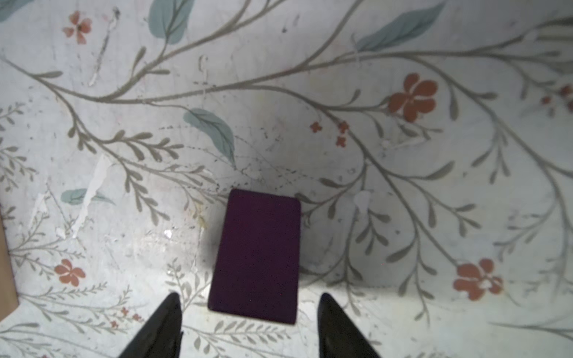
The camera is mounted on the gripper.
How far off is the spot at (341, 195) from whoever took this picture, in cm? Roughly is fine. 10 centimeters
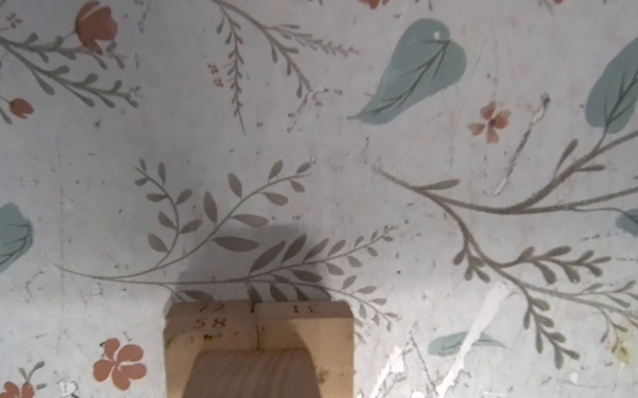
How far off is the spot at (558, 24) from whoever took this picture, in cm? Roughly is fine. 15 centimeters
